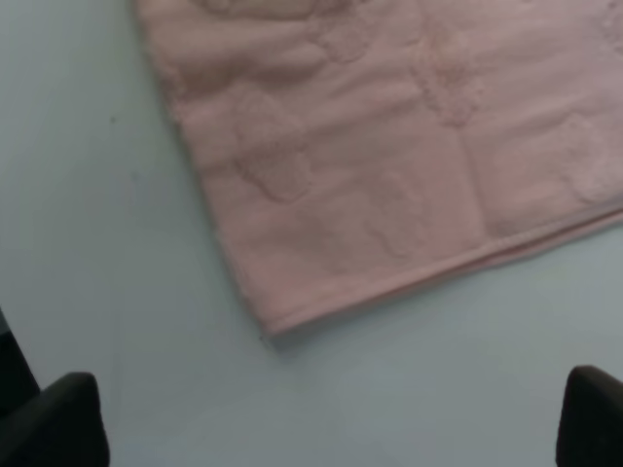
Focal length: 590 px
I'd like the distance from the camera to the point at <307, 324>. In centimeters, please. 28.3 cm.
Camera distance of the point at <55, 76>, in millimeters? 266 mm.
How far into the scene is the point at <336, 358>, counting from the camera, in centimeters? 28.6 cm.
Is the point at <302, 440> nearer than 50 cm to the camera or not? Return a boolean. True
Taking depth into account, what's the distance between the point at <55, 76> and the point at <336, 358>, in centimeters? 18.1 cm.
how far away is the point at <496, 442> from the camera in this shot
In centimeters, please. 29.4 cm.
